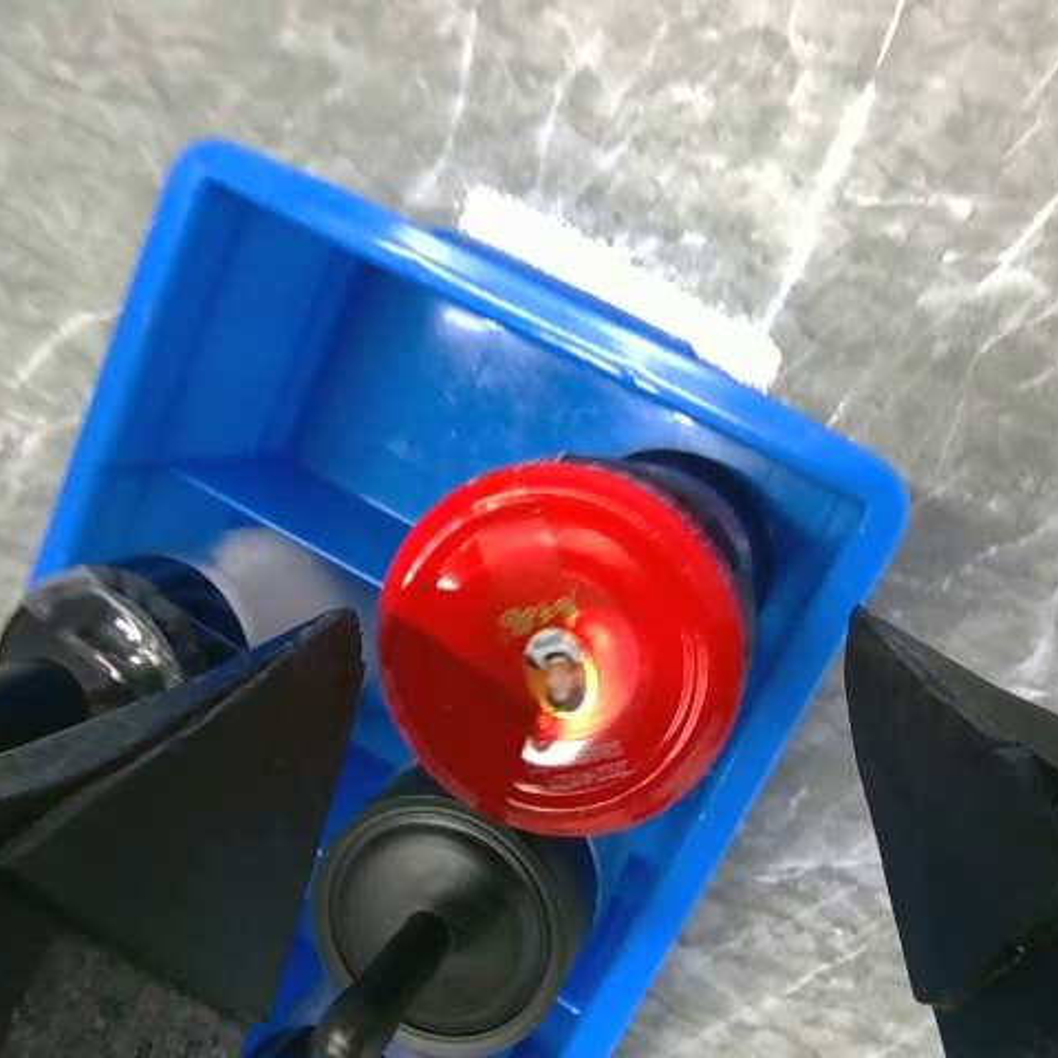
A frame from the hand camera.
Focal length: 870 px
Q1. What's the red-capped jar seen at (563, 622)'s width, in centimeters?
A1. Best guess: 6.6 cm.

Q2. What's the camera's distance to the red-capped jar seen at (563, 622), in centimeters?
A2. I'd say 14.7 cm.

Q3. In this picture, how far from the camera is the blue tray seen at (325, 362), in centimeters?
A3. Roughly 29.7 cm from the viewpoint.

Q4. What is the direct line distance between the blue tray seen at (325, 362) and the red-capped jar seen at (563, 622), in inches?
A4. About 7.5 in.

